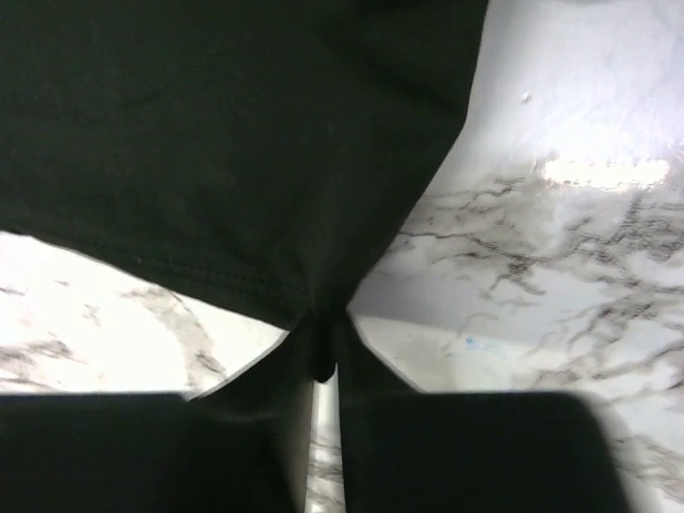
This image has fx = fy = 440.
[request] how far is it the point at [141, 111] to the point at [120, 18]
I need it in inches. Answer in JSON.
[reply] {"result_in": 1.0}
[request] How far from the point at [573, 92] is the point at [82, 389] (inches)? Answer in JSON.
[reply] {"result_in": 10.4}
[request] closer one? the point at [260, 125] / the point at [482, 449]
Answer in JSON.
[reply] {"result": "point at [482, 449]"}
[request] please estimate depth for the point at [412, 304]
I need it in inches. Answer in JSON.
[reply] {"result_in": 5.8}
[request] the point at [82, 389] further than 20 inches from cam
Answer in JSON.
[reply] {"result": false}
[request] Which sits further from the lens, the point at [573, 92] or the point at [141, 111]? Answer in JSON.
[reply] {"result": "point at [141, 111]"}
[request] What's the 3D distance the point at [412, 304] to the point at [482, 449] (inches)? Answer in JSON.
[reply] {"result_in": 4.6}
